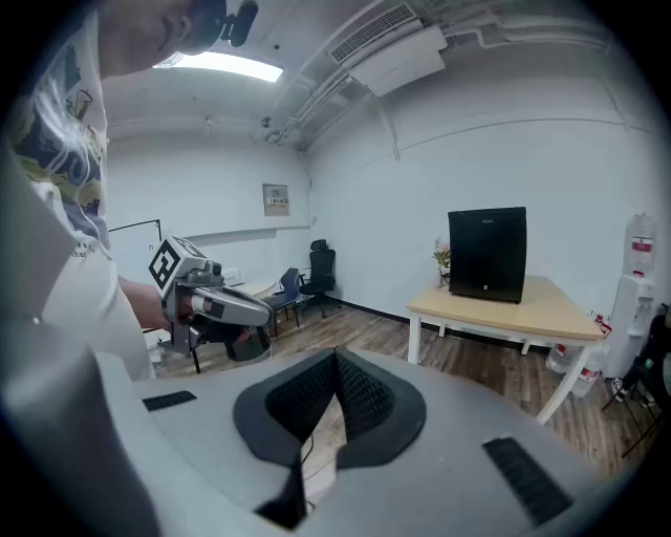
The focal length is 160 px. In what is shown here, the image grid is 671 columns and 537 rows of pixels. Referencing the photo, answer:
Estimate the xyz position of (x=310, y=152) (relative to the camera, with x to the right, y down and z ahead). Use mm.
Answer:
(-500, -2233, 2618)

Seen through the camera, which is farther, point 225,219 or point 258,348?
point 225,219

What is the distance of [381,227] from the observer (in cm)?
196.4

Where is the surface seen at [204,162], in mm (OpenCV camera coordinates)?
(-1974, -1606, 1690)

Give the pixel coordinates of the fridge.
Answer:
(488, 254)

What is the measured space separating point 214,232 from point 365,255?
87.81 inches

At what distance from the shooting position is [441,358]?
1.225 metres

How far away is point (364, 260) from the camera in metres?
2.271

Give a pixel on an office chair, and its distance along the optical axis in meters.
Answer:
(315, 275), 2.812 meters

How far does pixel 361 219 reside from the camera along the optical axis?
2165 mm

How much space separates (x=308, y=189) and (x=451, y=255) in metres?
2.825

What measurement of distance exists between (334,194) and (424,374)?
267.1 cm

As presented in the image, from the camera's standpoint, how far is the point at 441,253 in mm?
944

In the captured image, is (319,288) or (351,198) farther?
(319,288)

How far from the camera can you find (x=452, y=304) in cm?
73.2

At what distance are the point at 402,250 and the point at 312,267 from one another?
159.9 centimetres

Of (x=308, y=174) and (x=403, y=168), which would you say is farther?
(x=308, y=174)

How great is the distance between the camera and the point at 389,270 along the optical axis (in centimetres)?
200.1

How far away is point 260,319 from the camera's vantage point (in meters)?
0.179
